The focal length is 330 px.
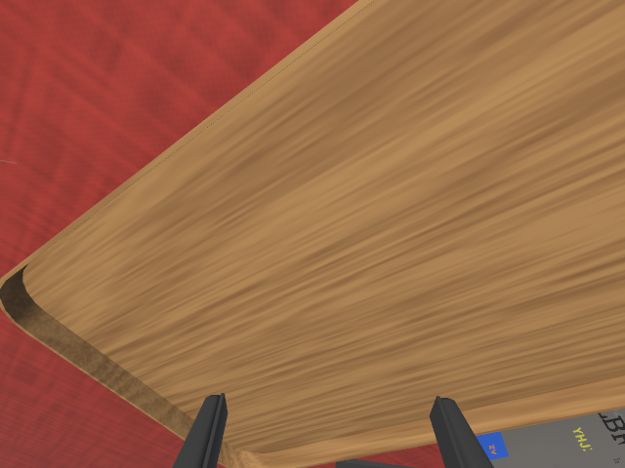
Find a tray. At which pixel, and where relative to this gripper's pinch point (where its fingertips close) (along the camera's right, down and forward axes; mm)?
(367, 240), offset (16, -57, 19)

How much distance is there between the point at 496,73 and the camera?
0.324ft

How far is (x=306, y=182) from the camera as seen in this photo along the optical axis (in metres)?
0.124

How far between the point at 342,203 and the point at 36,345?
0.215 meters

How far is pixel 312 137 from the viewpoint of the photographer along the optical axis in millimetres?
115

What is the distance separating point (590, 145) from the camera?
4.20 inches

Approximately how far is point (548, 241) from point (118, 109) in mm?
166

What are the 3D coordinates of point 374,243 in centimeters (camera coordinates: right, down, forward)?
(2.5, 0.4, 13.6)

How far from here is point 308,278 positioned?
0.150 metres

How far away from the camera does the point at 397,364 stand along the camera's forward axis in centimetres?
17.5

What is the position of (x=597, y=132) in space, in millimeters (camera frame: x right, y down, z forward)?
(89, -32, 104)

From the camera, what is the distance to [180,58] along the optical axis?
0.109m

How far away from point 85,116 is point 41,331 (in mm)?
125

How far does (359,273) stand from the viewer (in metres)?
0.145

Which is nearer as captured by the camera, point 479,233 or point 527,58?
point 527,58

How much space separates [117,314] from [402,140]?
16.6 centimetres

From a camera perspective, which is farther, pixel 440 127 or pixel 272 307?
pixel 272 307

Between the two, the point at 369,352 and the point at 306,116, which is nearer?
the point at 306,116
